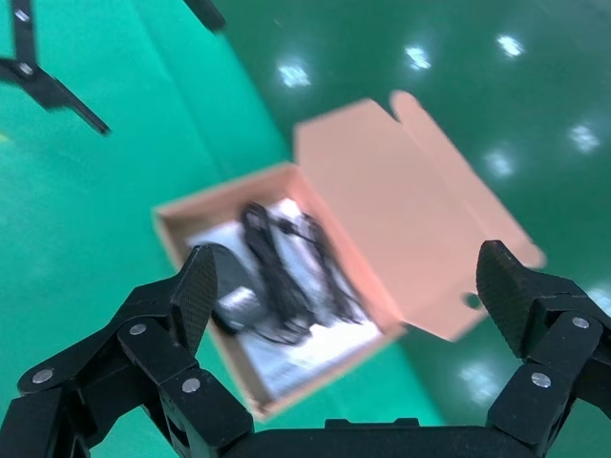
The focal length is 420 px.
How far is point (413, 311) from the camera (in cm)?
47.9
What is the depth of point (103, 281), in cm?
44.9
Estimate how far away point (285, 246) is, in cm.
52.5
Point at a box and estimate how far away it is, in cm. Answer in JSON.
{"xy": [383, 180], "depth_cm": 55.8}
